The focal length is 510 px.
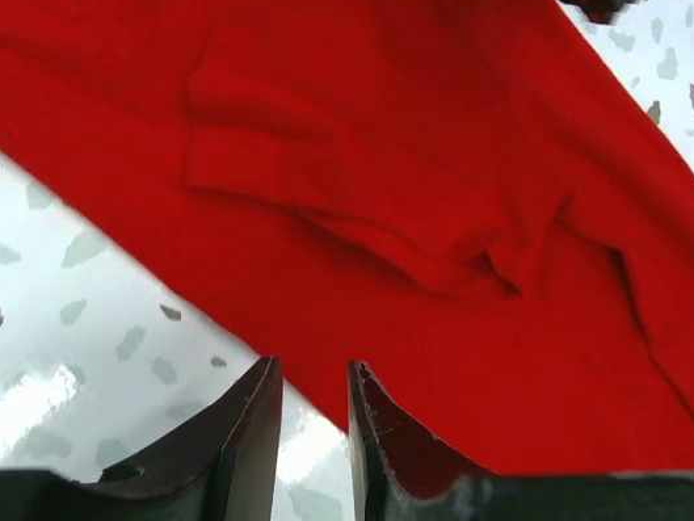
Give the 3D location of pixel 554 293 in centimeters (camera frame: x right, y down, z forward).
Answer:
(10.2, 1.6, 25.2)

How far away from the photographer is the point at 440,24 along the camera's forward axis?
0.25m

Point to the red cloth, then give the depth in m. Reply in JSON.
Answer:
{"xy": [438, 160], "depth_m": 0.233}

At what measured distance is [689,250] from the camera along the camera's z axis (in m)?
0.28

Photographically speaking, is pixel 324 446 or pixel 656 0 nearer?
pixel 324 446

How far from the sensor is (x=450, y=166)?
0.23 metres

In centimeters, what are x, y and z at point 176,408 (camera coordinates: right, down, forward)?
(-6.5, 5.6, 19.0)

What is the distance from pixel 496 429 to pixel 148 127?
0.20 metres

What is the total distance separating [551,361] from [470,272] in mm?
63

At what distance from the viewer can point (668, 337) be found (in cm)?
27.5

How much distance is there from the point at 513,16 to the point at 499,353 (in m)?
0.17

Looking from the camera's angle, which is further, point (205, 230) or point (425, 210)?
point (425, 210)

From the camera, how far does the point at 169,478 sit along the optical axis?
0.07m

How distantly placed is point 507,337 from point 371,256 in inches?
3.07

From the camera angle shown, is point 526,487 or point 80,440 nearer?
point 526,487

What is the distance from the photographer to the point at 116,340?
18.6cm

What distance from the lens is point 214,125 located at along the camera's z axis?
7.97 inches

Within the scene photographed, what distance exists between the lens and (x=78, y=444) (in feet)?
0.58
